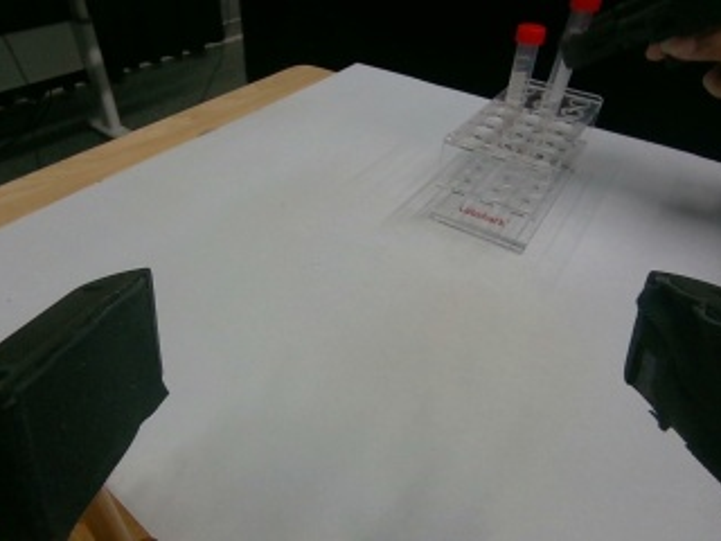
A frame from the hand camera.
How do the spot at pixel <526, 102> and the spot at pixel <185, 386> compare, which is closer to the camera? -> Looks like the spot at pixel <185, 386>.
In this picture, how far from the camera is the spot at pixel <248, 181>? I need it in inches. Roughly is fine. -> Somewhere near 17 inches.
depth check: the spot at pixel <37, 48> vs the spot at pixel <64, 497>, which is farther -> That's the spot at pixel <37, 48>.
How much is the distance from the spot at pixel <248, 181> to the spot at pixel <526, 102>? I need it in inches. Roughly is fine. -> Approximately 10 inches.
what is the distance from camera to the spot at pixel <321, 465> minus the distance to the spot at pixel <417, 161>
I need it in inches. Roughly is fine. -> Depth difference is -9 inches.
